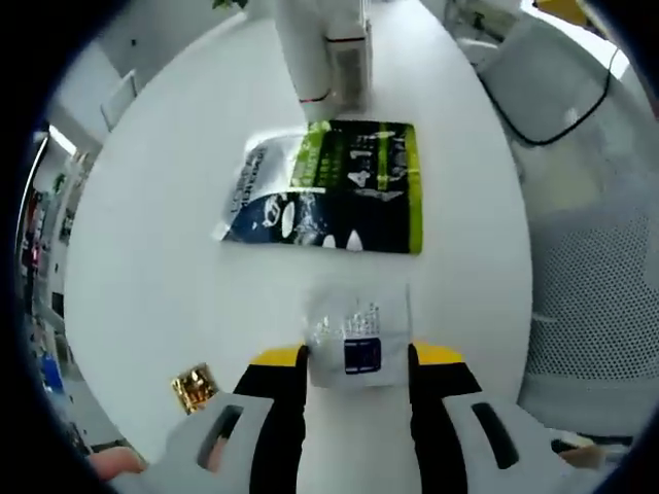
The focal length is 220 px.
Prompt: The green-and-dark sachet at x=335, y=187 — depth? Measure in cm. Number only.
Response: 15.3

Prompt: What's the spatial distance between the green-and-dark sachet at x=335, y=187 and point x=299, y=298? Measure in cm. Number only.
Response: 8.2

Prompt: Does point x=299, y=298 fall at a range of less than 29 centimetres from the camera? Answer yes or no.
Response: Yes.

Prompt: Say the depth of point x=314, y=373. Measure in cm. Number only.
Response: 12.0

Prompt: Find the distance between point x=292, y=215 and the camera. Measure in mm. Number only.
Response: 150

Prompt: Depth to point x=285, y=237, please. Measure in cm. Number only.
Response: 14.7

